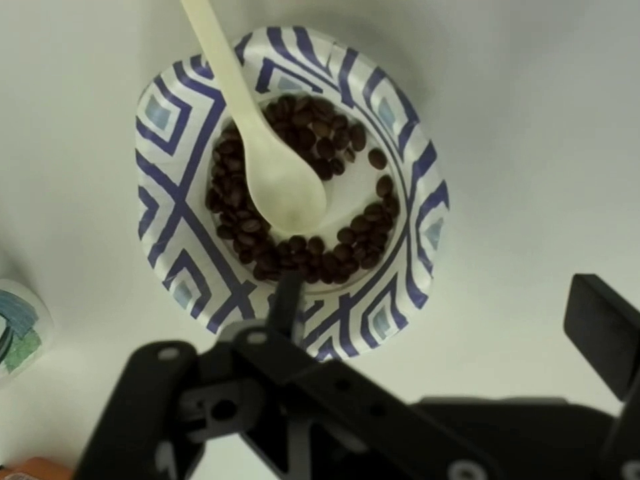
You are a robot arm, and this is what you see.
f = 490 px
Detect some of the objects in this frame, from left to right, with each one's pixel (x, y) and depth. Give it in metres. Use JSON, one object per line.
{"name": "patterned paper bowl", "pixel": [182, 113], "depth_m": 0.219}
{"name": "white plastic spoon", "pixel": [286, 191], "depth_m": 0.232}
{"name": "brown coffee bean", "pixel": [297, 243], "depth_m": 0.249}
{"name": "brown coffee bean", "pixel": [301, 119], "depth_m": 0.224}
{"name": "brown coffee bean", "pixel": [307, 139], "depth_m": 0.230}
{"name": "brown coffee bean", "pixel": [315, 245], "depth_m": 0.246}
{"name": "brown coffee bean", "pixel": [322, 129], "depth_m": 0.226}
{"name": "brown coffee bean", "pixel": [325, 149], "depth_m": 0.228}
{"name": "brown coffee bean", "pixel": [341, 138], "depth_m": 0.224}
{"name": "brown coffee bean", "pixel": [343, 252], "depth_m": 0.243}
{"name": "brown coffee bean", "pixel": [357, 134], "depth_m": 0.221}
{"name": "brown coffee bean", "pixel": [359, 224], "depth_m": 0.235}
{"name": "brown coffee bean", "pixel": [377, 159], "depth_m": 0.222}
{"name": "brown coffee bean", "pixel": [391, 204], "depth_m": 0.227}

